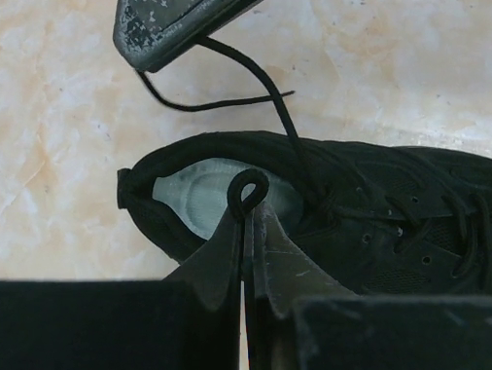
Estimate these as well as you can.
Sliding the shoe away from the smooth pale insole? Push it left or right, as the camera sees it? right
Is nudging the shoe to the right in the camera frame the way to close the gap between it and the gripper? no
